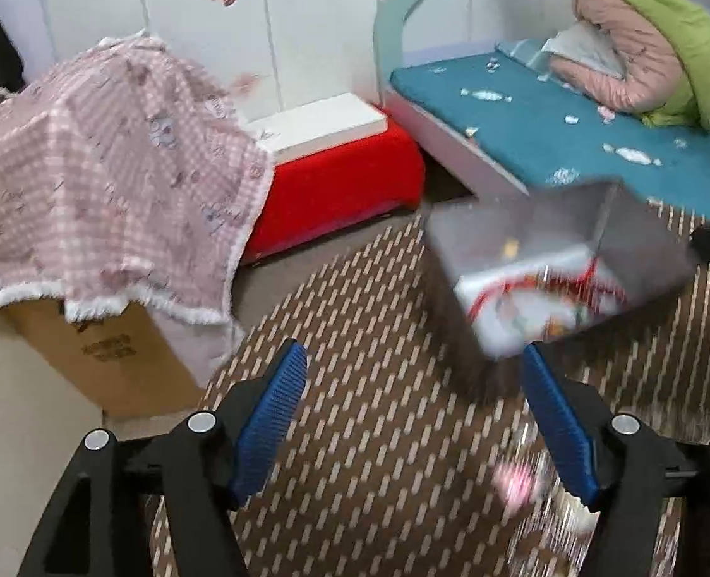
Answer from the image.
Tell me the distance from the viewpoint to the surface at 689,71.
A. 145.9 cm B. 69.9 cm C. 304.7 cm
B.
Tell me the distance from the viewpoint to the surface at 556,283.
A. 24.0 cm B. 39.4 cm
A.
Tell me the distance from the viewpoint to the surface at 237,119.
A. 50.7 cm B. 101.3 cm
B.
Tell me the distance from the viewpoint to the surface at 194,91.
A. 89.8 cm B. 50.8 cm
A.
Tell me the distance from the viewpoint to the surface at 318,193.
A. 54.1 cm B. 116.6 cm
B.
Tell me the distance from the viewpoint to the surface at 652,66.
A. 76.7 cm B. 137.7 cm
A.
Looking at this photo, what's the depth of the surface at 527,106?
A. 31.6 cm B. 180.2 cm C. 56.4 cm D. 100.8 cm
D.
